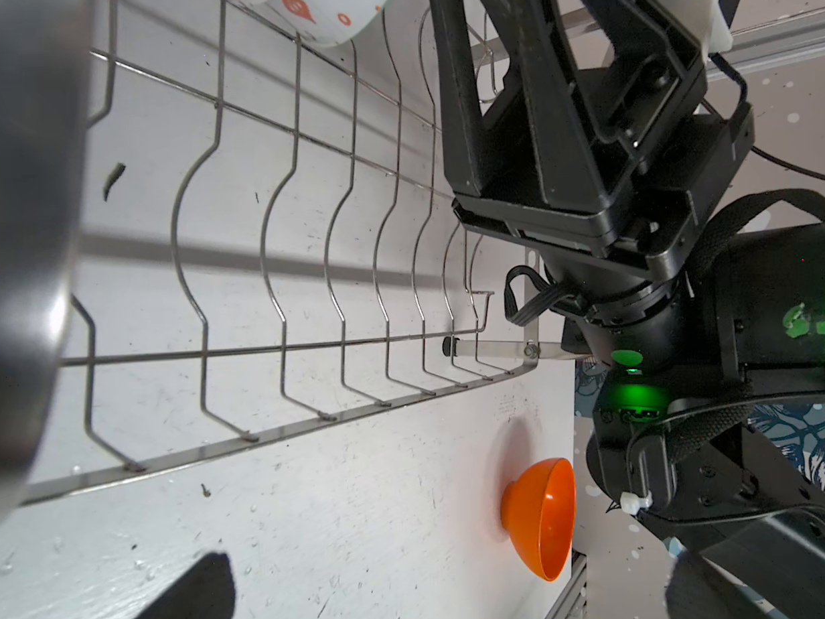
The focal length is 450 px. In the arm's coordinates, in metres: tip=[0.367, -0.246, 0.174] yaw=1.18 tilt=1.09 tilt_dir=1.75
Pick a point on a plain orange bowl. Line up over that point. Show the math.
Plain orange bowl: at (538, 502)
Going straight down, the gripper lands at: (97, 460)
Offset right in the image ≈ 0.339 m
Offset up in the image ≈ -0.108 m
Image right, in the arm's axes = (cos(yaw), sin(yaw)) = (cos(1.18), sin(1.18)) = (0.381, 0.925)
Image up, in the arm's axes = (-sin(yaw), cos(yaw)) = (-0.925, 0.381)
Move = offset right · image right + offset up · image up = 0.339 · (0.381, 0.925) + (-0.108) · (-0.925, 0.381) = (0.229, 0.272) m
New position = tip + move = (0.367, -0.246) + (0.229, 0.272) = (0.596, 0.026) m
Length of the move = √(0.229² + 0.272²) = 0.356 m
Lined up already (within 0.02 m)? 0.356 ≥ 0.02, so no
